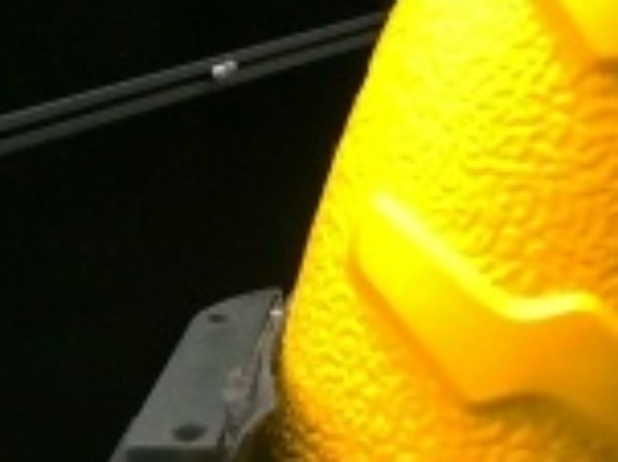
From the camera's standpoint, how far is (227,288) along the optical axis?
1174mm

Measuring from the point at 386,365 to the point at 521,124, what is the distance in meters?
0.022

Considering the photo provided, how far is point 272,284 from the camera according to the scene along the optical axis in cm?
120.8

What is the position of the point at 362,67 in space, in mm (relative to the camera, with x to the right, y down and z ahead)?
(79, -230, 1290)

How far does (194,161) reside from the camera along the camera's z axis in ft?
3.772

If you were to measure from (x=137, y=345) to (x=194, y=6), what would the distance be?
43.8 centimetres

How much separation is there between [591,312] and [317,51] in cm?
113.8

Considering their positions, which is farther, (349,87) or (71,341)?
(349,87)

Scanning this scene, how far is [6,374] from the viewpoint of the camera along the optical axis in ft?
3.392

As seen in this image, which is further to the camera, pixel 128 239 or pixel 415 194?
pixel 128 239

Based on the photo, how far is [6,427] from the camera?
3.389 feet

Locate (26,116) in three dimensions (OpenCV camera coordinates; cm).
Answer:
(-29.4, -11.8, 98.4)

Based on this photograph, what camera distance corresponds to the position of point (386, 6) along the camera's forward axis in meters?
1.327

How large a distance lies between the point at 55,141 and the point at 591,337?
992mm

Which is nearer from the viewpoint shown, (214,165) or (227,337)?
(227,337)

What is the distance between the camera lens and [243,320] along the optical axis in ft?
0.313

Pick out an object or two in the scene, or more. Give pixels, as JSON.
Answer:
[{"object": "ring", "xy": [509, 357]}]

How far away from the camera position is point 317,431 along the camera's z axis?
77 millimetres
